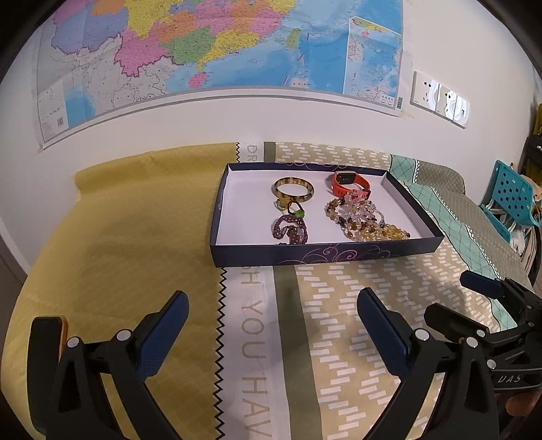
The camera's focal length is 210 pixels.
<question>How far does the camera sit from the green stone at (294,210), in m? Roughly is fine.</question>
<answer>0.28 m</answer>
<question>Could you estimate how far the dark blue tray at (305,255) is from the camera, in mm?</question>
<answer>204 mm</answer>
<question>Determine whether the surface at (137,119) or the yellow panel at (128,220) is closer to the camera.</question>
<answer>The yellow panel at (128,220)</answer>
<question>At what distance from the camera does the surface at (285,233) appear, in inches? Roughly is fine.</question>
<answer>10 in</answer>
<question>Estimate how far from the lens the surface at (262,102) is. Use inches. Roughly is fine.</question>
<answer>13 in</answer>
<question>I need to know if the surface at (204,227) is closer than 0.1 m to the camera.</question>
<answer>No</answer>
